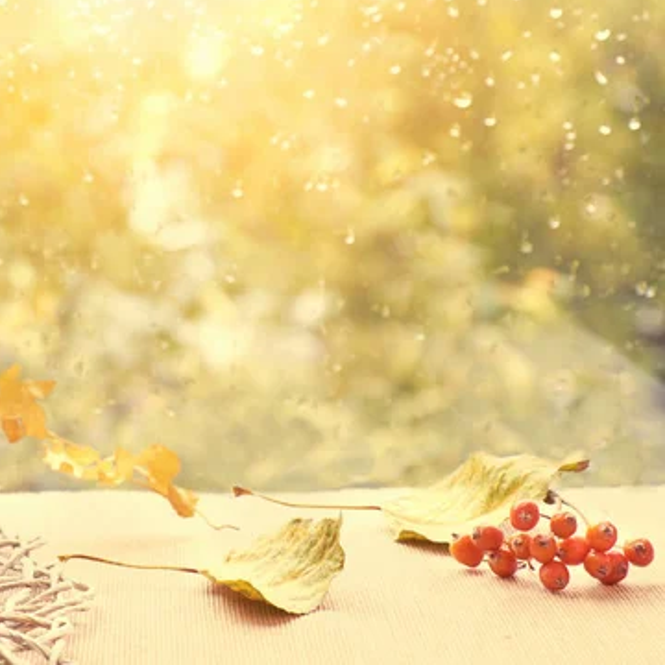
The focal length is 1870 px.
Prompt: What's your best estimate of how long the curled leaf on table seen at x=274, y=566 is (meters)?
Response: approximately 0.129 meters

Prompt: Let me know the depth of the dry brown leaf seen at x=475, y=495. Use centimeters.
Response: approximately 95.9 centimeters

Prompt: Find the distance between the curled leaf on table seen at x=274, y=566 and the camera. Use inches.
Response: approximately 33.7 inches

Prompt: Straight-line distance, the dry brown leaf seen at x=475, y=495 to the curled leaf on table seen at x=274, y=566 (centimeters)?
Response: approximately 15.4 centimeters

